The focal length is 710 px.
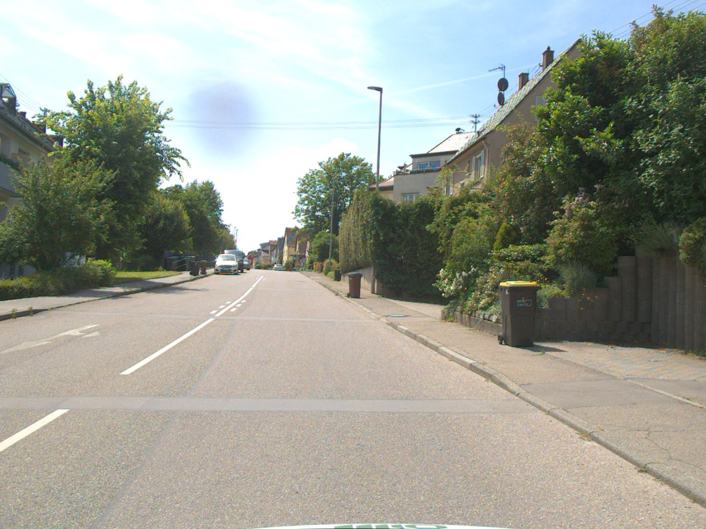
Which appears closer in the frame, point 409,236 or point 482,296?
point 482,296

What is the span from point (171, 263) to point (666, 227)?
45550 mm

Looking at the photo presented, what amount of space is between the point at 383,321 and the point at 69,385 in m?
10.7

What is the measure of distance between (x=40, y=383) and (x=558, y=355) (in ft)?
24.3

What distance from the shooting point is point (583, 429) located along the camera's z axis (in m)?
6.71

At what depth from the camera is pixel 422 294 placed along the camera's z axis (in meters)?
29.7

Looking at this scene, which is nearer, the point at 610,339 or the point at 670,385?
the point at 670,385

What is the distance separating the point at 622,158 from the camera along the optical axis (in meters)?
14.1

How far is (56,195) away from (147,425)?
68.8ft

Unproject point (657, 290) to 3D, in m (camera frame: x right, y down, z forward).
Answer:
(5.79, 0.47, 13.53)

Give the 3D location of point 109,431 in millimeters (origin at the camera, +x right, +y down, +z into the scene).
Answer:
(-2171, 1419, 6362)

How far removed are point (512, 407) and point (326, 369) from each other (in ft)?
10.8

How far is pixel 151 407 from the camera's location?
24.4 feet

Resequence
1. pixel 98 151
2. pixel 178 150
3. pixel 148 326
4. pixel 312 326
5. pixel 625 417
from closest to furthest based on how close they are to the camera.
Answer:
1. pixel 625 417
2. pixel 148 326
3. pixel 312 326
4. pixel 98 151
5. pixel 178 150

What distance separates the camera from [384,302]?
25.4m

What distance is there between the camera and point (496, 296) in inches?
603

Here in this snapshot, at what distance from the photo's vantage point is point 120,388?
8.45 m

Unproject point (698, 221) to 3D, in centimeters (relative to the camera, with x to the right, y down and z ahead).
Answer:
(581, -70, 1197)

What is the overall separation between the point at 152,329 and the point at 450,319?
6991 millimetres

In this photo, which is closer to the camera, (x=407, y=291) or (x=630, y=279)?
(x=630, y=279)

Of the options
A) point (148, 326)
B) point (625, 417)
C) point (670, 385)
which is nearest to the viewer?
point (625, 417)

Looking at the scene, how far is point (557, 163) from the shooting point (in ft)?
49.5

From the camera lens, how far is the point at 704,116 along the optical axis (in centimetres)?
1205
